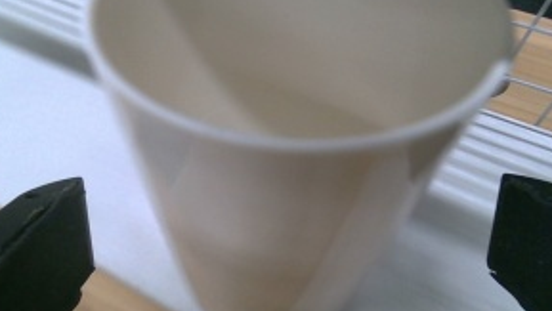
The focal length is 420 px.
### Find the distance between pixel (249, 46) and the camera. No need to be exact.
0.11 meters.

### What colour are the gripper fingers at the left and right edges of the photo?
Black

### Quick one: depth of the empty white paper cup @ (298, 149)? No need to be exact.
0.05 meters.

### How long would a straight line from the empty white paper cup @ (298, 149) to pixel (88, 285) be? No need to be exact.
0.14 meters.

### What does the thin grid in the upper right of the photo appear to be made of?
Metal wire

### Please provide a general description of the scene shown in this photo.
A plain, open-topped cup is seen close up and out of focus between two dark gripper fingers. Behind it are a pale flat surface, a white ridged or slatted structure, and some wood-coloured areas. Thin wire bars are visible towards the upper right.

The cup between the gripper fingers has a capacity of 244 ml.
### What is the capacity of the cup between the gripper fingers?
244 ml

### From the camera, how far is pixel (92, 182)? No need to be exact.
0.16 meters.

